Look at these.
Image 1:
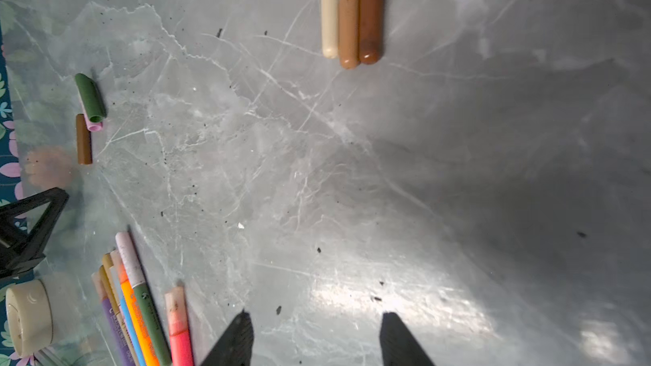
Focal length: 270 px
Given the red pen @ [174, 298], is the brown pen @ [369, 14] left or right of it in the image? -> right
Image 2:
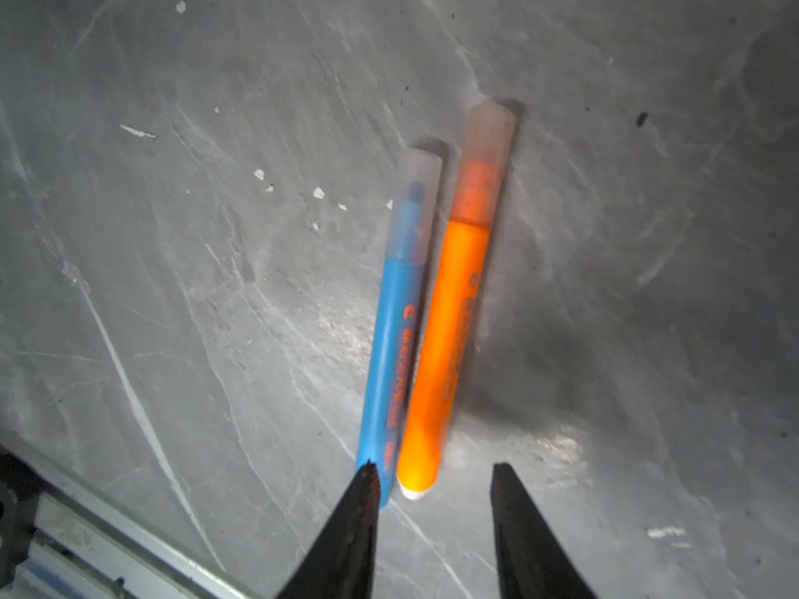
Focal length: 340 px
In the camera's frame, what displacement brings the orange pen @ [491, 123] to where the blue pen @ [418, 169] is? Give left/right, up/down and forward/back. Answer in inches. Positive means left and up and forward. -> (1.0, -0.5, 0.1)
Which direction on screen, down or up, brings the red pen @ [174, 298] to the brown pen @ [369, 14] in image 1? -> up
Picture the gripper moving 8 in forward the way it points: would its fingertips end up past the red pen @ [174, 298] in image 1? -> Yes
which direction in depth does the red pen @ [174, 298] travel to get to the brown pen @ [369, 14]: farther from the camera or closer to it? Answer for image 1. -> closer
